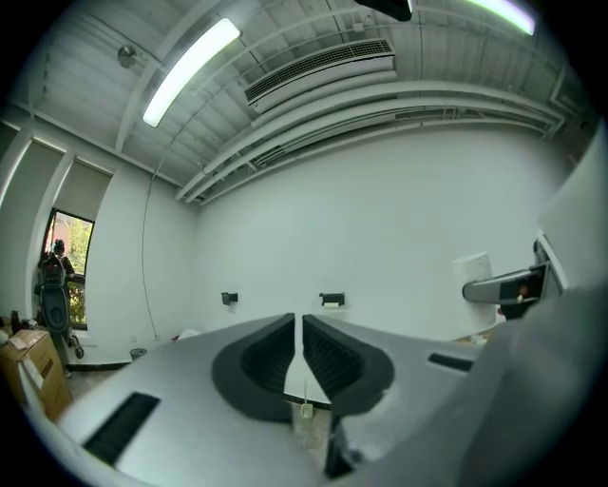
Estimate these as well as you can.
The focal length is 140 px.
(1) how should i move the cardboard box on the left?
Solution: support it from underneath, keep it level
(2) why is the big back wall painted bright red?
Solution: it isn't red, it's plain white
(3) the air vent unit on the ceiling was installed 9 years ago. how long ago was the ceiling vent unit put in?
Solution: 9 years ago
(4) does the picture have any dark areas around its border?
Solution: yes, the corners are black from the fisheye lens.
(5) Can you tell how far the spot at <225, 290> is from the camera in centimetres?
Solution: 153.6
